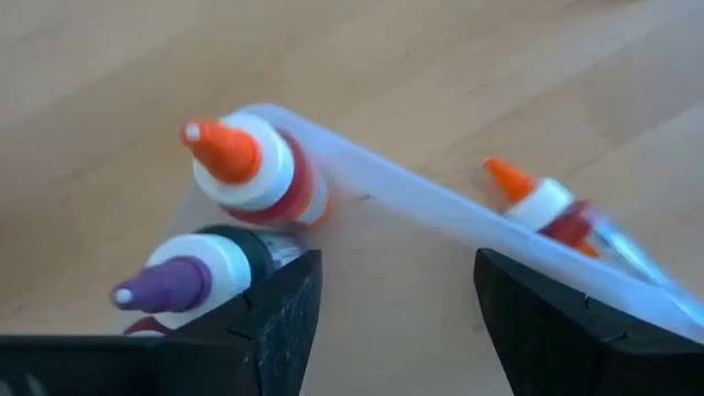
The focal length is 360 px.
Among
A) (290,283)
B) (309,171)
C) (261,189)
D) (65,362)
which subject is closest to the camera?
(65,362)

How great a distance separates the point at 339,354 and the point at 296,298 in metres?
0.128

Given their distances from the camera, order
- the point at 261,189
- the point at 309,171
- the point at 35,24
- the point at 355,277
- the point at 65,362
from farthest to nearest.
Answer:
1. the point at 35,24
2. the point at 355,277
3. the point at 309,171
4. the point at 261,189
5. the point at 65,362

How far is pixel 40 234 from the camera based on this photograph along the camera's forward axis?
0.208m

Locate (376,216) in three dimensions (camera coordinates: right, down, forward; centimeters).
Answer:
(1.2, 0.8, 19.9)

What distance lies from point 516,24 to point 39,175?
30.0cm

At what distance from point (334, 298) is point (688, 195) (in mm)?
201

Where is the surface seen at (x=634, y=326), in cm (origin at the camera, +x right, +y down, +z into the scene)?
(4.8, 2.1, 6.0)

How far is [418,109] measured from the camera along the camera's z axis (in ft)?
0.674

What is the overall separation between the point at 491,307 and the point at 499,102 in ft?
0.485

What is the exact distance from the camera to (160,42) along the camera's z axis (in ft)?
0.718

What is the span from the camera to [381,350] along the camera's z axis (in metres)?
0.191

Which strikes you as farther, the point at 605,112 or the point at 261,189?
the point at 605,112

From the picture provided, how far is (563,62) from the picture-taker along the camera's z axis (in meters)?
0.205

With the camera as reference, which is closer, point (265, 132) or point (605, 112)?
point (265, 132)

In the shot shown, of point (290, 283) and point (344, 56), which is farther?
point (344, 56)

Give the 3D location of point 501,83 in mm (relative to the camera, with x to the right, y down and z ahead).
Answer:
(85, -69, 205)

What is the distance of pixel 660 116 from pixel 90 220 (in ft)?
1.093

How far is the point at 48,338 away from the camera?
0.036 m

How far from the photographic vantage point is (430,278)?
7.62 inches

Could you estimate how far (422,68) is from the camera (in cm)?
20.8

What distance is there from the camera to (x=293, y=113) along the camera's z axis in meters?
0.209

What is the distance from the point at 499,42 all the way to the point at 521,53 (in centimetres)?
1.4
